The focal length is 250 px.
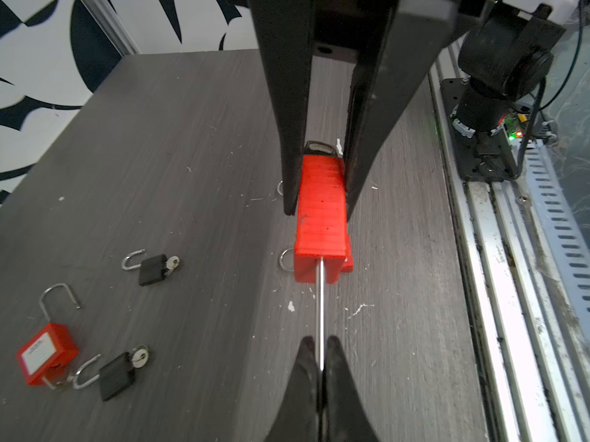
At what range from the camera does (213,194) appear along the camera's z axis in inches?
15.34

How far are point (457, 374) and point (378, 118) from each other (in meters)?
0.261

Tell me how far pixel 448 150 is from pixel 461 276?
0.178 meters

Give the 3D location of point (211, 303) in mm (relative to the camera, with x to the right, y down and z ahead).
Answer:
(-98, 91, 312)

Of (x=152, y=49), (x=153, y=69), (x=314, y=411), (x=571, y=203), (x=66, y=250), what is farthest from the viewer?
(x=152, y=49)

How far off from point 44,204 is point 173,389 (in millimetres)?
376

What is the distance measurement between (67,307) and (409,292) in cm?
42.3

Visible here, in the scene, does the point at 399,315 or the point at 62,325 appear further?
the point at 62,325

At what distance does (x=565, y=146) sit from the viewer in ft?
1.010

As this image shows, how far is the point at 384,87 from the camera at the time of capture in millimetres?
79

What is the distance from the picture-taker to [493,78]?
10.03 inches

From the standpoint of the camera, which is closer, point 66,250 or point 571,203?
point 571,203

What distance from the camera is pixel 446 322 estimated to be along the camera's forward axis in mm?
252

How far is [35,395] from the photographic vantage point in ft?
1.005

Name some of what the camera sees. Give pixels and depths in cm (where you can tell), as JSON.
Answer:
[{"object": "dark key", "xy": [318, 147]}, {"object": "spare red padlock", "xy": [45, 354], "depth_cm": 30.2}, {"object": "small black padlock", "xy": [153, 270], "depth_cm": 33.6}, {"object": "table", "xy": [185, 153], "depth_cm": 44.5}]

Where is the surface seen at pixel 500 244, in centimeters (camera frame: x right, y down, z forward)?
(24.5, 2.6, 27.3)

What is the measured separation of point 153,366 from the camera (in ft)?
0.964

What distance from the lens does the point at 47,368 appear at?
0.298 m
